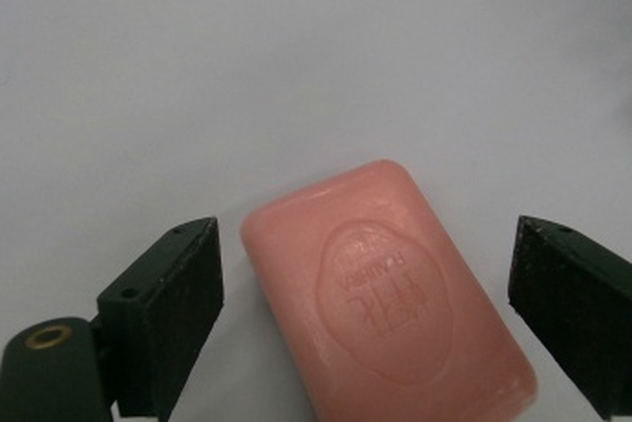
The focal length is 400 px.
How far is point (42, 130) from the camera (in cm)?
14.8
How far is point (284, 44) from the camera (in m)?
0.17
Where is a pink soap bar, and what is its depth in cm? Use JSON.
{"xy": [415, 368], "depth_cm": 9.5}
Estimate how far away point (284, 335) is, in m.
0.10
